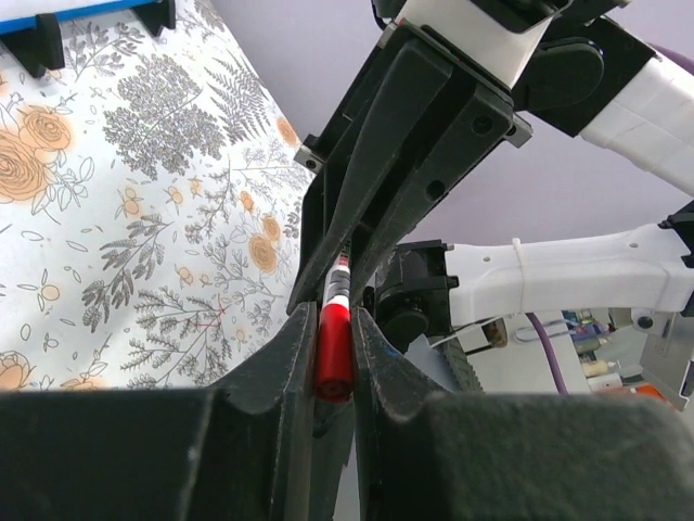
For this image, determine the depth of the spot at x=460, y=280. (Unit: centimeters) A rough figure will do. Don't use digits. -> thirty-eight centimetres
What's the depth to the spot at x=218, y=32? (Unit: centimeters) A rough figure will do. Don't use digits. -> forty-nine centimetres
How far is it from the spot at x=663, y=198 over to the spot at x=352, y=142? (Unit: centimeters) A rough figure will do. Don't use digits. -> sixty-one centimetres
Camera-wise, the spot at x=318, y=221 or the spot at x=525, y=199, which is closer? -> the spot at x=318, y=221
